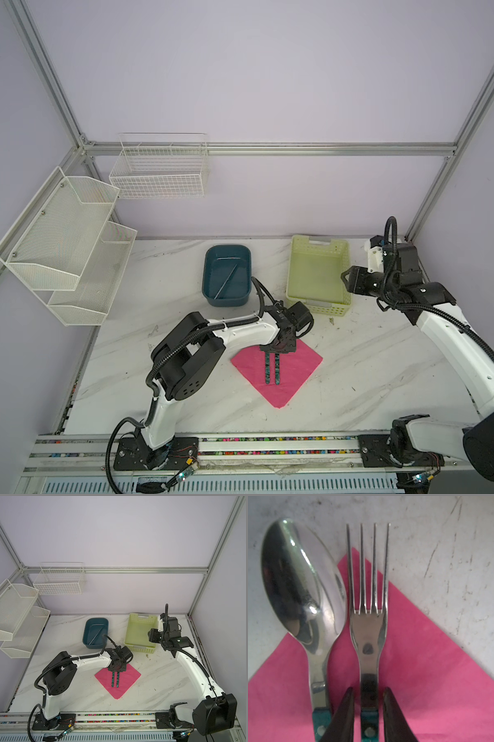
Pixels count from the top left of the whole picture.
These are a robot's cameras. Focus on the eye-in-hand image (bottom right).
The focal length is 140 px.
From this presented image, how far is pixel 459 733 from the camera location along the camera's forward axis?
10.4 centimetres

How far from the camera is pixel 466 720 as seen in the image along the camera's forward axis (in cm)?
10.2

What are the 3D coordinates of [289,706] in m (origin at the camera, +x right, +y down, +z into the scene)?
(-0.055, 0.055, 0.093)

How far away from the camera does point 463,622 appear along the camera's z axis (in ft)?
0.307

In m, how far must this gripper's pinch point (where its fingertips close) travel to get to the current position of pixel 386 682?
0.015

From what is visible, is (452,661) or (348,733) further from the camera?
(452,661)

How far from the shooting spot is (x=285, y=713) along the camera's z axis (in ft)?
0.309

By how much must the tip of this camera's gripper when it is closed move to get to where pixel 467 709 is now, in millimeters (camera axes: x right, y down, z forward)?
(71, 11, 6)

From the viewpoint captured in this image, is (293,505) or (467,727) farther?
(467,727)

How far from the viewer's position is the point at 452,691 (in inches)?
3.85

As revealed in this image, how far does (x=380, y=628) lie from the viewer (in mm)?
86

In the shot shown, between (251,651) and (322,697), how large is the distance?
5.6 centimetres

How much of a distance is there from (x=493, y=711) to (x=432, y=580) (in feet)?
0.327

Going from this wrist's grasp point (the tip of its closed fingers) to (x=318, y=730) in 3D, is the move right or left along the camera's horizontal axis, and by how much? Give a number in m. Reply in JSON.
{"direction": "left", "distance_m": 0.032}

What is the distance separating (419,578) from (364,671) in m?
0.065

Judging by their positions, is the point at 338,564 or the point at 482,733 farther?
the point at 482,733

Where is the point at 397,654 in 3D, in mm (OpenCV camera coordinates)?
(18, 22, 92)

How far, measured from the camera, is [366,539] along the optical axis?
3.27 inches

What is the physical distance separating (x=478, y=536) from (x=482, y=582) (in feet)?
0.087

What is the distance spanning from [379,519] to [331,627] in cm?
6.5

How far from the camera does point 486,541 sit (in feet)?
0.282

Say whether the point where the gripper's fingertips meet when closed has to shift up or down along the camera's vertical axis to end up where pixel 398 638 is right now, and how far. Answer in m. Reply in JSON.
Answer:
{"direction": "up", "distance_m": 0.038}

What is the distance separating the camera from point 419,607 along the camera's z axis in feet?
0.297

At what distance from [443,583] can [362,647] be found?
0.212 ft

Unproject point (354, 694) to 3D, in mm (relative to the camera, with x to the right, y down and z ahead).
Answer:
(-11, 49, 96)
